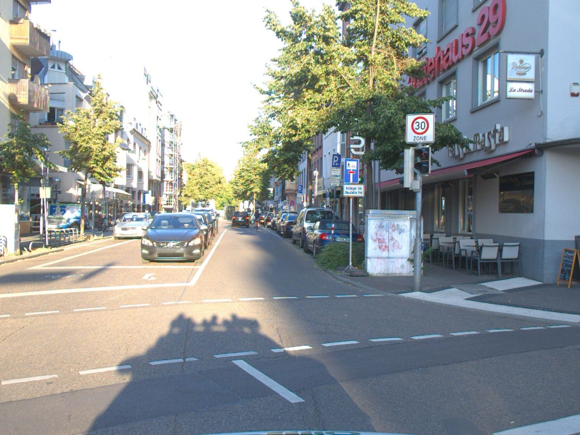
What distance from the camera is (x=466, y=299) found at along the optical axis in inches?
437

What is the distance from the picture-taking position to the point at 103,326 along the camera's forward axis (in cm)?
782

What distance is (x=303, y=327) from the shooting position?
784 cm

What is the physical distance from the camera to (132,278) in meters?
13.1

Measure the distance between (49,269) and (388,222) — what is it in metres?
8.99

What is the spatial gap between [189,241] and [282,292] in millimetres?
6295

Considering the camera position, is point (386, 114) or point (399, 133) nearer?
point (386, 114)

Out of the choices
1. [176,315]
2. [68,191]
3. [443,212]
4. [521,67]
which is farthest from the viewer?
[68,191]

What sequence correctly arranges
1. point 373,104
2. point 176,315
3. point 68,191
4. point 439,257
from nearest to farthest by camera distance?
point 176,315, point 373,104, point 439,257, point 68,191

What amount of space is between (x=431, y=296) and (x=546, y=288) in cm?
276

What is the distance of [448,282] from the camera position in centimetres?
1312

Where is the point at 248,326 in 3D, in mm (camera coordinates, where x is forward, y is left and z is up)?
(7778, 549, -1379)

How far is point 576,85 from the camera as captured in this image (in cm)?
1411

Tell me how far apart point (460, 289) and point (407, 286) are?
1178 mm

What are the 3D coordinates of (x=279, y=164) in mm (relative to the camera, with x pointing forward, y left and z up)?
(32737, 594, 2811)

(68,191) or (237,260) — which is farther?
(68,191)

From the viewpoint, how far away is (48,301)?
32.6ft

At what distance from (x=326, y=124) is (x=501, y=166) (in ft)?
16.9

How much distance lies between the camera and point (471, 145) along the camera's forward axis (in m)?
16.9

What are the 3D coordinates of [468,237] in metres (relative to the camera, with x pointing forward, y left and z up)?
(16.71, -5.06, -0.56)

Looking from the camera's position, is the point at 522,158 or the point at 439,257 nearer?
the point at 522,158

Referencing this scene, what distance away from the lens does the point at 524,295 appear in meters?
11.4

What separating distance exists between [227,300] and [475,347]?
4.58 metres
